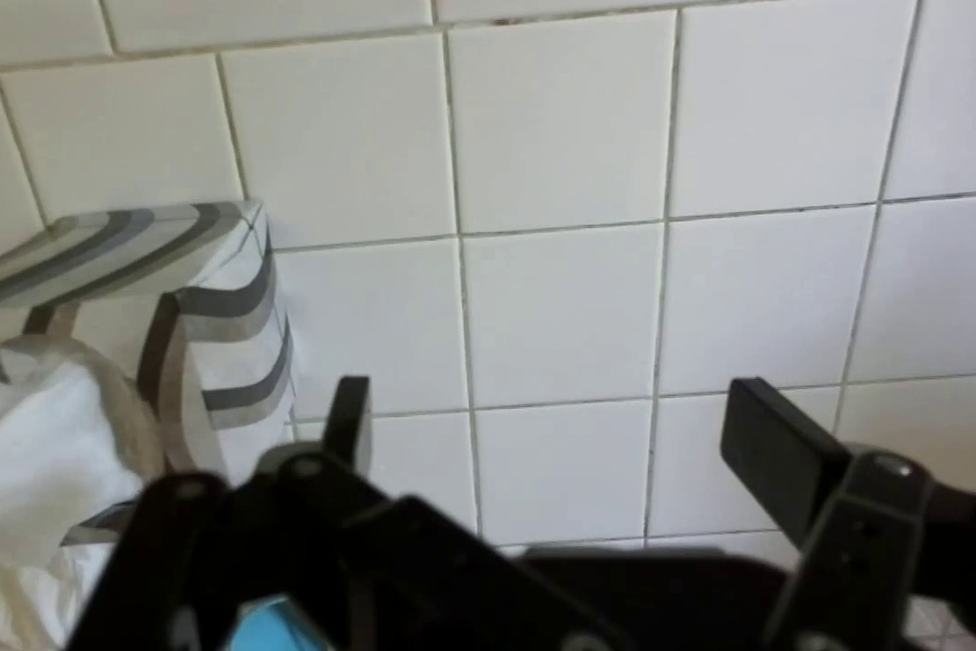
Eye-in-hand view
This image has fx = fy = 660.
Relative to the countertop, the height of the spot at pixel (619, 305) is 0.0 centimeters.
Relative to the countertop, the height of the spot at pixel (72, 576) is 3.2 centimeters.
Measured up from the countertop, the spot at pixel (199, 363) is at 13.2 centimeters.
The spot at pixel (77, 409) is 13.6 centimeters above the countertop.
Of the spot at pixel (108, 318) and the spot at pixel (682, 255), the spot at pixel (108, 318) is higher.
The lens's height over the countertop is 34.7 centimeters.
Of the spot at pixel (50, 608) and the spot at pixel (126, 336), the spot at pixel (126, 336) is higher.
